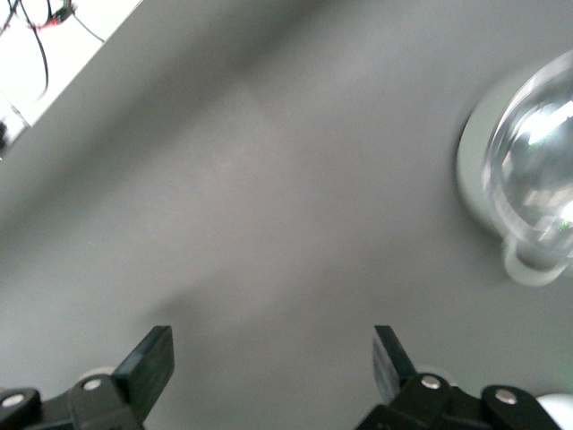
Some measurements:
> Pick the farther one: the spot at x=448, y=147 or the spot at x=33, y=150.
spot at x=33, y=150
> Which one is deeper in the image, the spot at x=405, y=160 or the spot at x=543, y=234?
spot at x=405, y=160
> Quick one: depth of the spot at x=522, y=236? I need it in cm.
40.7
